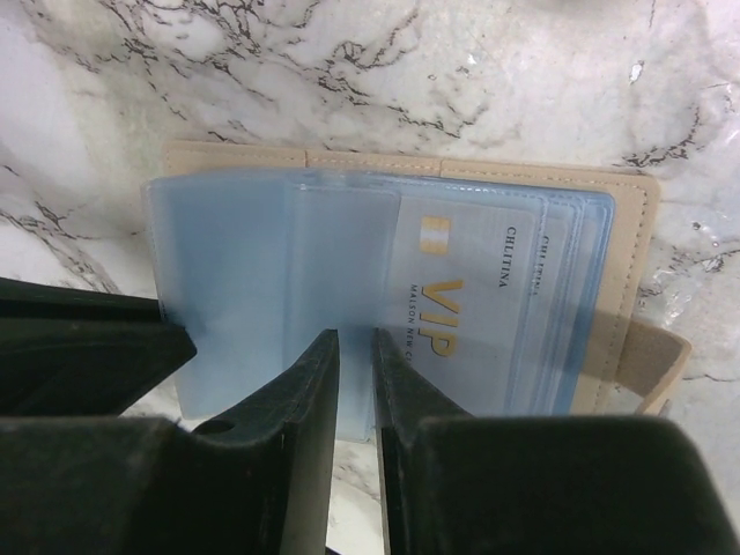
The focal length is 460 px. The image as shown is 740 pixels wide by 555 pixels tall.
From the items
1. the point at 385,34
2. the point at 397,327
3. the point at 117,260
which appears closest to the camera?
the point at 385,34

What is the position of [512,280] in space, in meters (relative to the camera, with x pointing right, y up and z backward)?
(0.044, 0.000, -0.142)

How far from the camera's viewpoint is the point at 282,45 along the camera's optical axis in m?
0.140

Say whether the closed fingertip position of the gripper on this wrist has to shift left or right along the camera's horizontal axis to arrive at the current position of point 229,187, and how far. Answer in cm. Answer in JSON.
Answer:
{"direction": "left", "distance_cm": 4.2}

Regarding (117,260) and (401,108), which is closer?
(401,108)

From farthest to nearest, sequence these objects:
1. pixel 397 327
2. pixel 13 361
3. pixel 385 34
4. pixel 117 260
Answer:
pixel 117 260
pixel 397 327
pixel 385 34
pixel 13 361

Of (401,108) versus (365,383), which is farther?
(365,383)

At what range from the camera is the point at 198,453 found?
0.130ft

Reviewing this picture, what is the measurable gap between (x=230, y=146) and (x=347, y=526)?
0.167 meters

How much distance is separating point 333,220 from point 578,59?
3.27 inches

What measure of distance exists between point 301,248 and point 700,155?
11.6 cm

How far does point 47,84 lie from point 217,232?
100mm

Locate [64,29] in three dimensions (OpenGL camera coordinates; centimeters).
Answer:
(-11.4, 9.2, -16.6)

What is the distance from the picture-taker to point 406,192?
0.141 meters

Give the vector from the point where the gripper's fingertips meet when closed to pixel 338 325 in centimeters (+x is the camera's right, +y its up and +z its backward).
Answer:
(-0.6, 0.4, -0.9)

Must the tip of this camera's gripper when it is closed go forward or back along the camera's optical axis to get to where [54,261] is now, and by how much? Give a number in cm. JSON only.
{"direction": "forward", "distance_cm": 6.1}

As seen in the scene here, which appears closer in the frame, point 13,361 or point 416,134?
point 13,361

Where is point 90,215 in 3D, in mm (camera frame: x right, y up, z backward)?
(-120, 27, -192)

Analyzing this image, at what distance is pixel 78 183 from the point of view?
7.42 inches

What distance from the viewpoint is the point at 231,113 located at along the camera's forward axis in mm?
154

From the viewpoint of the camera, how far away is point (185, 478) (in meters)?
0.037

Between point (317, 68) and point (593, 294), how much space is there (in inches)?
4.18

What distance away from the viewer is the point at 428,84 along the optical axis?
13.0cm

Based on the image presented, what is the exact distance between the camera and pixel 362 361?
0.532 ft

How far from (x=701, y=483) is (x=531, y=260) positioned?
0.112 m

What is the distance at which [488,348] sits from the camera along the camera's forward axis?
148 millimetres

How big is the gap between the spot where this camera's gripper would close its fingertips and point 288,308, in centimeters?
2.7
